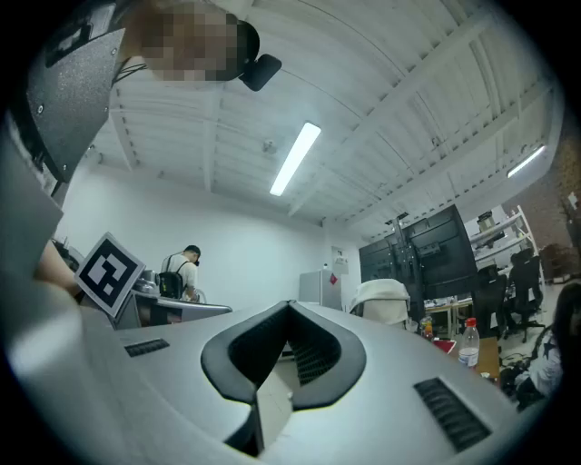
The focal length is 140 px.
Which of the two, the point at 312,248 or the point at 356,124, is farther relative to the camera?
the point at 312,248

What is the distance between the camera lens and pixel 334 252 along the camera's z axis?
346.1 cm

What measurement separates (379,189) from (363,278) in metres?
2.152

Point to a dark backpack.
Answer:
[171,284]

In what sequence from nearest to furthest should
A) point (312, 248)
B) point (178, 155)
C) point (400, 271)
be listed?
point (400, 271) < point (178, 155) < point (312, 248)

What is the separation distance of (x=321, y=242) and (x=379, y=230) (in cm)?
236.5

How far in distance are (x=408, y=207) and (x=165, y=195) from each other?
6.068 metres

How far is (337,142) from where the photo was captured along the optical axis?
1.953 meters

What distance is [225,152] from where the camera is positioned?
218.3cm

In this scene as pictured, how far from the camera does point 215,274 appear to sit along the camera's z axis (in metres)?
2.303

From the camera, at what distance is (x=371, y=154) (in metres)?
2.060

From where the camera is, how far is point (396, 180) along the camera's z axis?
246.3 cm

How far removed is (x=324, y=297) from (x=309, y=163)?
96.83 inches

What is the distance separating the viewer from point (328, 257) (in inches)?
132.99

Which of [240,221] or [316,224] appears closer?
[240,221]

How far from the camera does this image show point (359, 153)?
81.58 inches

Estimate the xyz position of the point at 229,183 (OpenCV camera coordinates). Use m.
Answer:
(-1.406, -1.076, 2.894)

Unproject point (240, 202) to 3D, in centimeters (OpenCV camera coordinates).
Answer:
(-118.8, -65.7, 307.5)
